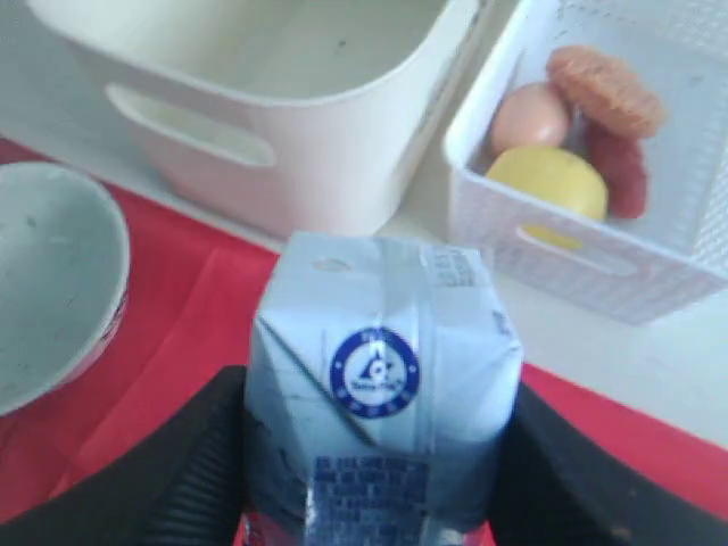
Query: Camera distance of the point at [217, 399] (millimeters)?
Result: 98 mm
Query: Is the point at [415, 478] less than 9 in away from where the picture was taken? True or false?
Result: true
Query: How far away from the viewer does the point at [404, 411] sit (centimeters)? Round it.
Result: 9 cm
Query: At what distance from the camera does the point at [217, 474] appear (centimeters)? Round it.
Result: 9 cm
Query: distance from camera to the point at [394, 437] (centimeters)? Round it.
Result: 9 cm
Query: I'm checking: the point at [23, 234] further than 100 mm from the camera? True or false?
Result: true
